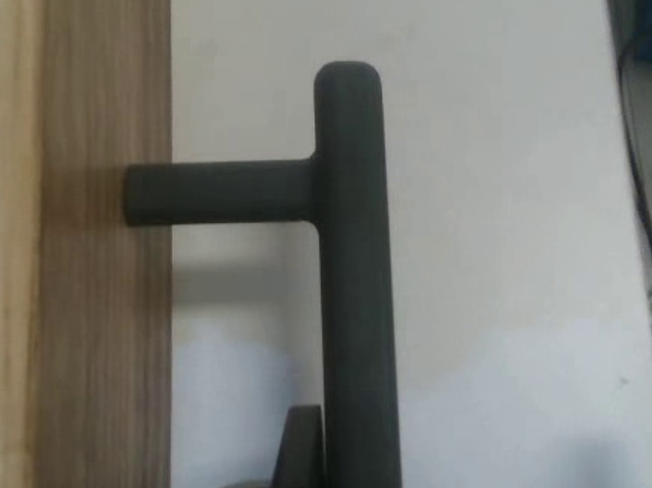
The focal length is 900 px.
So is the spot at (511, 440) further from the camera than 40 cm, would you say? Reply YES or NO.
NO.
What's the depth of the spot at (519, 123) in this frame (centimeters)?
26.5 cm.
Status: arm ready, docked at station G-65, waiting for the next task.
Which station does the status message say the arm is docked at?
G-65
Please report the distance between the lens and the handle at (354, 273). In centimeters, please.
17.0 cm.
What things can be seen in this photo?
There is a dark handle, a pale flat panel, a strip of brown wood grain, part of a dark gripper at the bottom edge, and a dark cable at the right.
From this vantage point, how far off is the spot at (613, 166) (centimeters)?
26.1 cm.
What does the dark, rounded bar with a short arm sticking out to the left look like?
It looks like a bar-style pull handle.
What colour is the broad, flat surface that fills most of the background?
White or light grey
